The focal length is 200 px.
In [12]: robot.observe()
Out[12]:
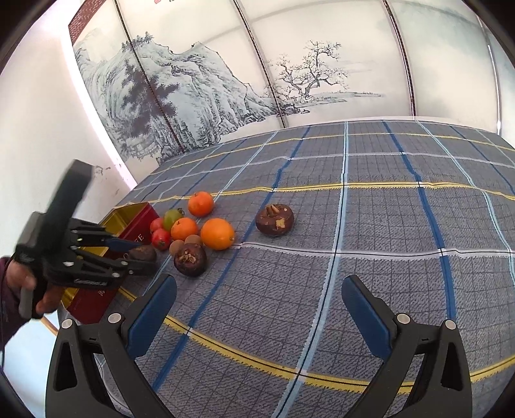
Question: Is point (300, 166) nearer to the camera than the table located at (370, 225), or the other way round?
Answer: The table located at (370, 225)

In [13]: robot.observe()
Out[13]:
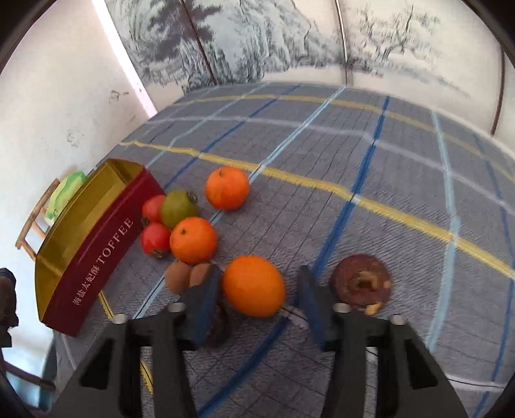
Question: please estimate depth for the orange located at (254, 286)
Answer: 0.10 m

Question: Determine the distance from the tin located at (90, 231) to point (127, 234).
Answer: 0.05 m

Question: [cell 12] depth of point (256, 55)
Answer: 0.53 m

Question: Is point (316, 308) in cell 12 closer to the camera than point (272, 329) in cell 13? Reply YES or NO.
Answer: NO

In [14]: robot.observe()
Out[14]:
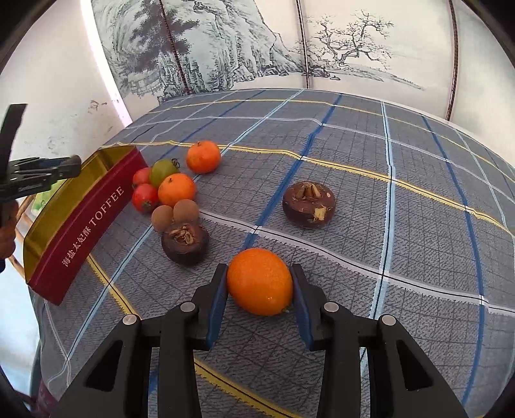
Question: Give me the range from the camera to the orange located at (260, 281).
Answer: 0.10 m

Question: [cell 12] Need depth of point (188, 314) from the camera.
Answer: 0.17 m

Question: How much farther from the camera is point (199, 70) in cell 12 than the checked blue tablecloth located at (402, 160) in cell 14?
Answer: 0.40 m

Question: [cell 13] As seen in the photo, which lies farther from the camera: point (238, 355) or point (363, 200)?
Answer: Point (363, 200)

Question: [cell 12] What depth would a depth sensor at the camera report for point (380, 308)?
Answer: 0.07 m

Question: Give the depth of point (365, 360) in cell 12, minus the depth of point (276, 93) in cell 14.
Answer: -0.34 m

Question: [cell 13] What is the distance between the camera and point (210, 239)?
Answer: 0.14 m

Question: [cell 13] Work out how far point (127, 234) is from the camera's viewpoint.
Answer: 0.18 m

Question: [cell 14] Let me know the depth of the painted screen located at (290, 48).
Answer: 0.46 m

